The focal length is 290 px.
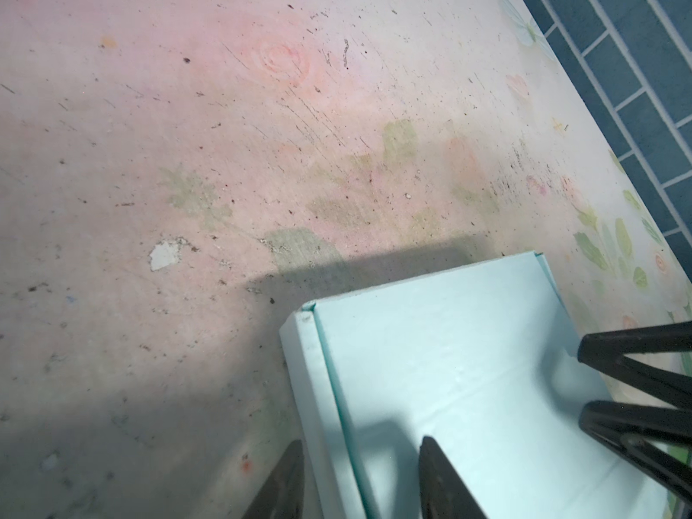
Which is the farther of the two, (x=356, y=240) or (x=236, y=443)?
(x=356, y=240)

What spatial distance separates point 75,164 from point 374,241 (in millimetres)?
142

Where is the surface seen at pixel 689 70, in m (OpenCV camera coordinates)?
(0.438, -0.224, 0.372)

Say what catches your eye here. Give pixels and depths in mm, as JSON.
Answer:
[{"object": "side wall", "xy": [310, 382], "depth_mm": 95}]

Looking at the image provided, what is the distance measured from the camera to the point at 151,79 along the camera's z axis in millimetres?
159

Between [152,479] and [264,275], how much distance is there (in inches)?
3.28

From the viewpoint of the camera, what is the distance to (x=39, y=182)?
4.87 inches

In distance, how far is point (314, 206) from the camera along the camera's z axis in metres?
0.17

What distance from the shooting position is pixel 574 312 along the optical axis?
0.24 metres

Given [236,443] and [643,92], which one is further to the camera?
[643,92]

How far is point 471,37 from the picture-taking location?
330mm

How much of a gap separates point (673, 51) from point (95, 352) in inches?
25.44

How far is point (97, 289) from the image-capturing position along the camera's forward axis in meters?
0.12

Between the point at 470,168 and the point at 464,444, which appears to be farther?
the point at 470,168

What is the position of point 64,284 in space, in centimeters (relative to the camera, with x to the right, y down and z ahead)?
(-10.5, 0.9, 11.4)

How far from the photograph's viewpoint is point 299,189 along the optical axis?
0.559 feet

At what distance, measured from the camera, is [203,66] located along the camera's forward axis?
0.17 m

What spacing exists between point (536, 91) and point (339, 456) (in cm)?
43.0
